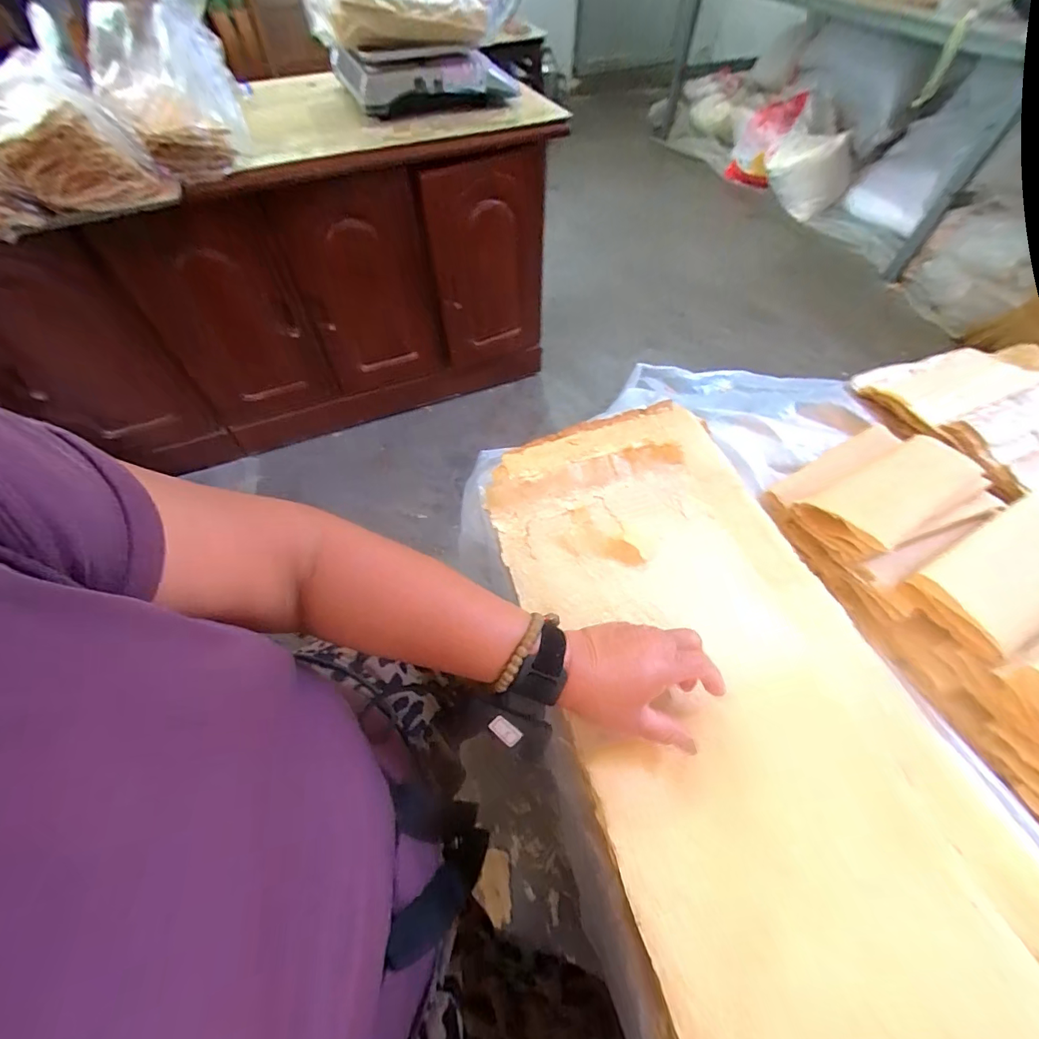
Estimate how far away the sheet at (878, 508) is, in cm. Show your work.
Edges: (817, 541), (966, 456)
True size ≈ 22.1 cm
Apparent size = sqrt((966 - 817)^2 + (541 - 456)^2) = 172 px
Focal length ≈ 450 px
Distance = focal length * true size / apparent size = 450 * 22.1 / 172 = 57.8 cm
